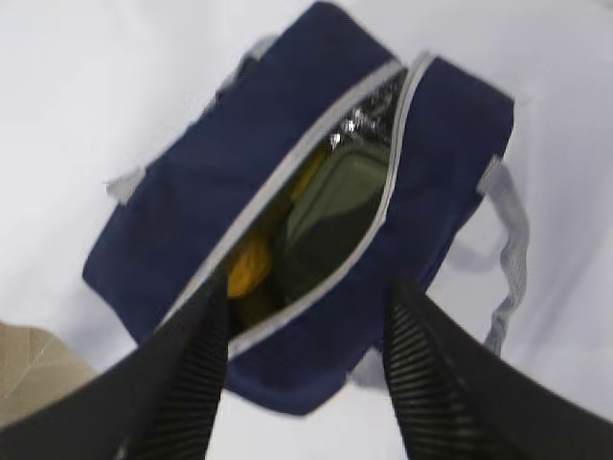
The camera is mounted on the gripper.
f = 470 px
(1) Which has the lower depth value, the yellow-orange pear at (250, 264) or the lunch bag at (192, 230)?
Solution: The lunch bag
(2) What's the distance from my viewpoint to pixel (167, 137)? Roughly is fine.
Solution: 48 cm
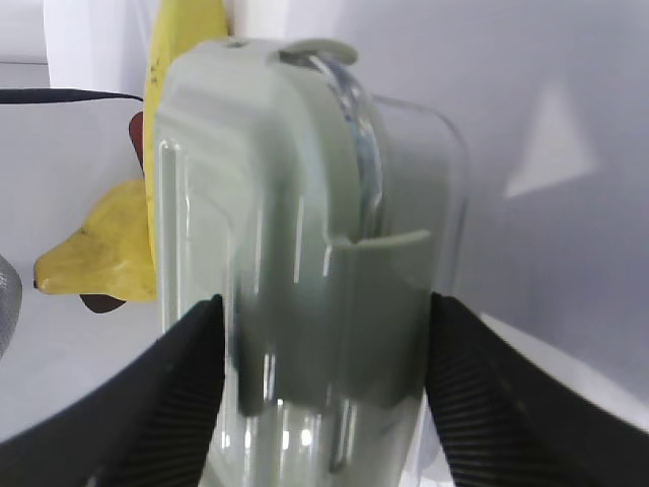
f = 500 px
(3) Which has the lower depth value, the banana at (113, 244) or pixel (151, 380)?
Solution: Pixel (151, 380)
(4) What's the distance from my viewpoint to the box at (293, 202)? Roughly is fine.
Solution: 9 cm
